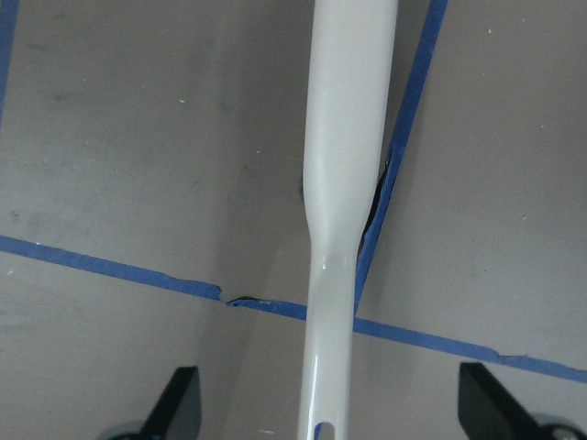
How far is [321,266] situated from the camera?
0.694ft

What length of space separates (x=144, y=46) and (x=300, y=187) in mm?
123

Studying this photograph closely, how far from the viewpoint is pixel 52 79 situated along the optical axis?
248 millimetres

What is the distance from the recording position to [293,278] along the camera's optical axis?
27.6 cm

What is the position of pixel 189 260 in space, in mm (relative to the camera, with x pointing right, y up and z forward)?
(-67, -25, 271)

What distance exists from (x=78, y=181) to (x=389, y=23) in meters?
0.199

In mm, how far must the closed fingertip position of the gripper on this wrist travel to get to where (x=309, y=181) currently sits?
93

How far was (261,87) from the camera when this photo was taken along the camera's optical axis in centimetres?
25.4

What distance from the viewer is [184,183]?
0.263 metres

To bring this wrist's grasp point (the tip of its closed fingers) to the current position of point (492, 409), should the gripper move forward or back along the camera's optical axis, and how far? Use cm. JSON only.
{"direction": "back", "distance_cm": 4.0}

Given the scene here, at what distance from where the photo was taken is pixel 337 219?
211 mm

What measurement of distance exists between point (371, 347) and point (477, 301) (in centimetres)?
7.7

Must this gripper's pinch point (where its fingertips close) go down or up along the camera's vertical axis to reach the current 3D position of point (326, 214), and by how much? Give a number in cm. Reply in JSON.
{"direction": "up", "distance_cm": 6.1}

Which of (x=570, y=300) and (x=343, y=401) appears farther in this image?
(x=570, y=300)

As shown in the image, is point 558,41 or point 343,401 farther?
point 558,41

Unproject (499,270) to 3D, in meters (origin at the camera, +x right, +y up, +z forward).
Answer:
(0.135, -0.032, 0.280)

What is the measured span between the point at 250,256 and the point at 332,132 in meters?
0.104

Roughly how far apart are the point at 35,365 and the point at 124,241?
0.346 ft

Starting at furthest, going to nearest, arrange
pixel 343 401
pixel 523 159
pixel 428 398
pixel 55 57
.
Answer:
pixel 428 398, pixel 523 159, pixel 55 57, pixel 343 401

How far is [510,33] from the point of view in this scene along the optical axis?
0.830 ft

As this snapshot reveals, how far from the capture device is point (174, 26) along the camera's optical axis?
24.6 centimetres

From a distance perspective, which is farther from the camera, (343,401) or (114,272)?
(114,272)

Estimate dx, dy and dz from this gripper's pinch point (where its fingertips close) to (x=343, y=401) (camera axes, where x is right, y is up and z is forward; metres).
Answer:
(0.012, -0.031, 0.050)

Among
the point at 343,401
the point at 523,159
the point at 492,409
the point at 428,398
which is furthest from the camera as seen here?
the point at 428,398

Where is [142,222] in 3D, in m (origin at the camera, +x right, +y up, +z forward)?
(-0.095, 0.000, 0.266)

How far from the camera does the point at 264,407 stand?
29.2 cm

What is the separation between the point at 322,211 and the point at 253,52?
0.109 meters
